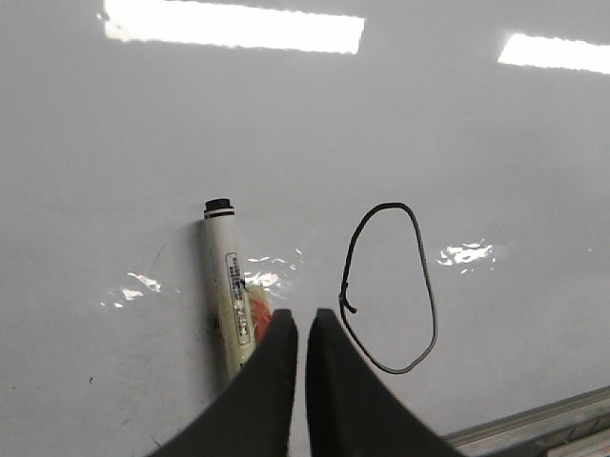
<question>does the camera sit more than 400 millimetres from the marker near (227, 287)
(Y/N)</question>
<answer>N</answer>
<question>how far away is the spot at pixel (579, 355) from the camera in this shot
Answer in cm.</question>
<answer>35.5 centimetres</answer>
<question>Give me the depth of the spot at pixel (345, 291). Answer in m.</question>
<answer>0.279 metres</answer>
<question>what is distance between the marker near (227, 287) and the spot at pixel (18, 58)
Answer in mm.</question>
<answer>147 millimetres</answer>
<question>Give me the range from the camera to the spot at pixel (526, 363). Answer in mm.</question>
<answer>332 millimetres</answer>
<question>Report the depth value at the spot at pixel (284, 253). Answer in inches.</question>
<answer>10.5 inches</answer>
